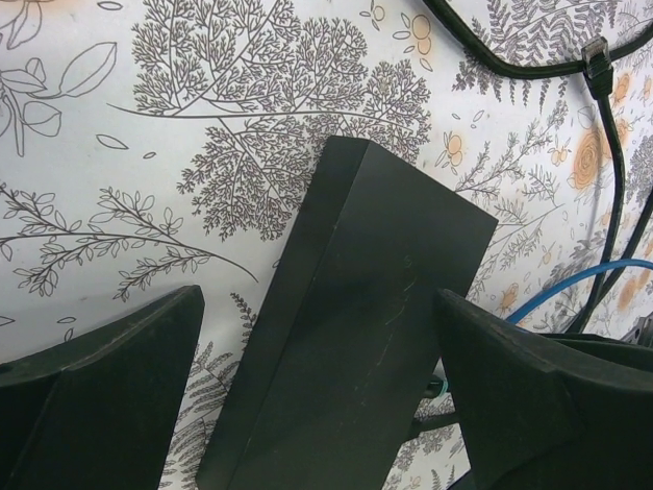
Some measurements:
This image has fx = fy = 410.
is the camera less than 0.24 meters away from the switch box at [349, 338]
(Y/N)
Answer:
Y
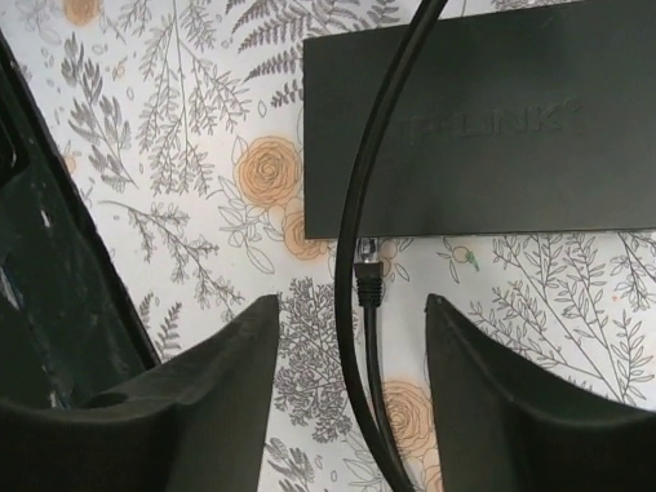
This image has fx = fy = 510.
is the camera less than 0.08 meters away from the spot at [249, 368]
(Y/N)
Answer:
N
